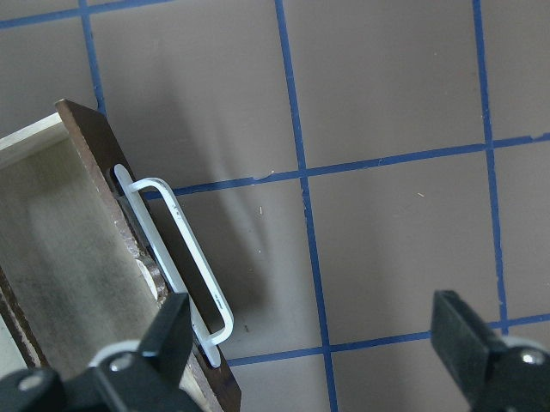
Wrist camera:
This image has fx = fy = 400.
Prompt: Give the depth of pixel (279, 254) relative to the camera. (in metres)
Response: Roughly 0.515 m

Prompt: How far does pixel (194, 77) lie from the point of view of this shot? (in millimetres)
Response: Roughly 490 mm

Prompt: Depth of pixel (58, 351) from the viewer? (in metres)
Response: Roughly 0.404 m

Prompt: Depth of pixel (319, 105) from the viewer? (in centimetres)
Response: Roughly 49.5 cm

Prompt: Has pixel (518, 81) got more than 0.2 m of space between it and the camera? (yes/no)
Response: Yes

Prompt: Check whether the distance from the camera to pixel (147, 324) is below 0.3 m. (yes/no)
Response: No

